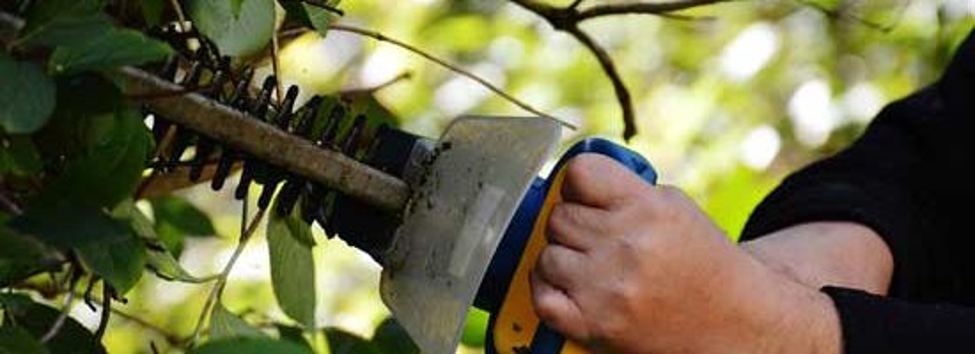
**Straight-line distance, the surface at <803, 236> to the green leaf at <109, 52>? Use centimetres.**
They're about 91.8 centimetres apart.

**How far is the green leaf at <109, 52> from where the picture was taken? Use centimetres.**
About 162.6 centimetres from the camera.

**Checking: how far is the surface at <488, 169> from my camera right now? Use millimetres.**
Around 1978 millimetres.

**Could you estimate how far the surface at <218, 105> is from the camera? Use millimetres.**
The camera is 1852 millimetres from the surface at <218, 105>.

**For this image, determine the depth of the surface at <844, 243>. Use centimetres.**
The surface at <844, 243> sits about 242.6 centimetres away.

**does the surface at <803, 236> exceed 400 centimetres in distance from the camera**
no

